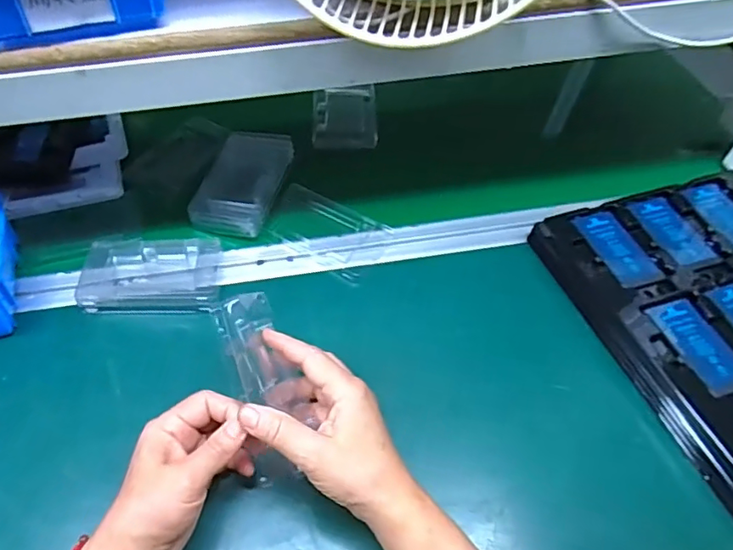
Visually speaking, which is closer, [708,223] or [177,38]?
[177,38]

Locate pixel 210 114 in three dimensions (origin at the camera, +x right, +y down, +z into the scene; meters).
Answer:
(-0.189, -0.192, 0.645)

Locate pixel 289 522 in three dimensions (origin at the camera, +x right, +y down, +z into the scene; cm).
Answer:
(-5.9, 18.4, 40.2)

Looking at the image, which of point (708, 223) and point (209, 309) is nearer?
point (209, 309)

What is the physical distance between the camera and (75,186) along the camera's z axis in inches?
21.93

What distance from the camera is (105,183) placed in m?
0.57

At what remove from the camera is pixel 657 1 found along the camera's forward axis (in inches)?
17.59

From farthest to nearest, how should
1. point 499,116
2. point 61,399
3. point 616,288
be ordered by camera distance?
1. point 499,116
2. point 616,288
3. point 61,399

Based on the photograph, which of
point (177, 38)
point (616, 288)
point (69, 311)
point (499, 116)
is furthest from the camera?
point (499, 116)

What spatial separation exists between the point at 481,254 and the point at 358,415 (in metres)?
0.26

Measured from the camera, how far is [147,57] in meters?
0.36

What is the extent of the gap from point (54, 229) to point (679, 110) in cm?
86.3

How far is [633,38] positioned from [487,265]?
213 mm

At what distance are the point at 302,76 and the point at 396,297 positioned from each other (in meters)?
0.22

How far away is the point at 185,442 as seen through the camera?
0.35 meters

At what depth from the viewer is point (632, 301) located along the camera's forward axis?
527 mm

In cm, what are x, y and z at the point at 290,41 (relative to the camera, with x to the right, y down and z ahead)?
(-5.4, -16.3, 38.6)

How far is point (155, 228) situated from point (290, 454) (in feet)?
1.01

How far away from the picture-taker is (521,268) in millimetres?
557

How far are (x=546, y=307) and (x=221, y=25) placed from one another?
0.37 m

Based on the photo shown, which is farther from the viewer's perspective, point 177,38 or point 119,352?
point 119,352

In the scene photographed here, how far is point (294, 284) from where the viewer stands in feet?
1.69

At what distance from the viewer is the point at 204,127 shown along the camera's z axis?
64.3cm
